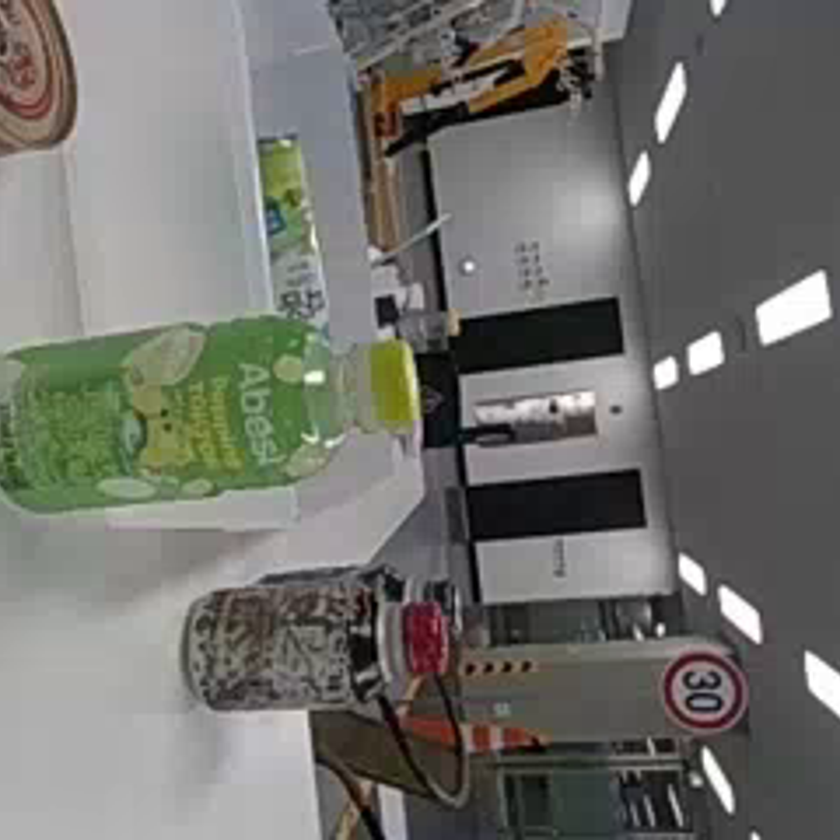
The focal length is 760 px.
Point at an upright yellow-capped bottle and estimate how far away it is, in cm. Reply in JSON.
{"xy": [162, 421], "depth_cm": 25.6}
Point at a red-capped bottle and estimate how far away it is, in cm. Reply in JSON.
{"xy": [281, 645], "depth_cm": 38.8}
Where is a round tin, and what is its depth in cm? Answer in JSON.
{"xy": [12, 64], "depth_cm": 26.5}
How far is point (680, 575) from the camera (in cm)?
807.2
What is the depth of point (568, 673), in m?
7.27
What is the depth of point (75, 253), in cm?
34.5
